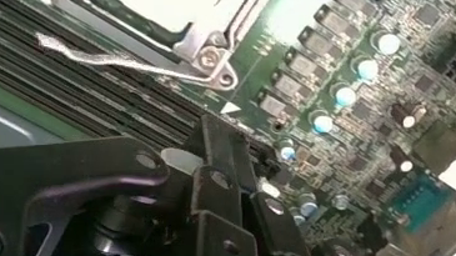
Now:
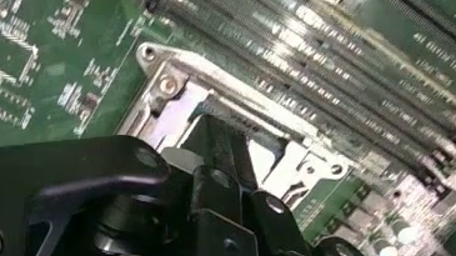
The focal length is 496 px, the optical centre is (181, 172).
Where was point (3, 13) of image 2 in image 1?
out of view
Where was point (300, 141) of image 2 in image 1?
out of view
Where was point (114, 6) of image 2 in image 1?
out of view
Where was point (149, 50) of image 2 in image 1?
out of view
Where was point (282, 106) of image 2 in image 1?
out of view
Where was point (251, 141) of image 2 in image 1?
out of view
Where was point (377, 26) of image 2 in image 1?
out of view
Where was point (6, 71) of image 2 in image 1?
out of view
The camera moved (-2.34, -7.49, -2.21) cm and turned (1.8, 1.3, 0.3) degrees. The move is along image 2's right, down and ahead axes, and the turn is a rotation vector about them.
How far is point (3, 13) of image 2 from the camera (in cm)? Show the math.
In image 1: out of view, so can't triangulate
Estimated depth: about 18.8 cm
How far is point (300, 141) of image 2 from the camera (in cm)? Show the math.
In image 1: out of view, so can't triangulate
Estimated depth: about 20.9 cm
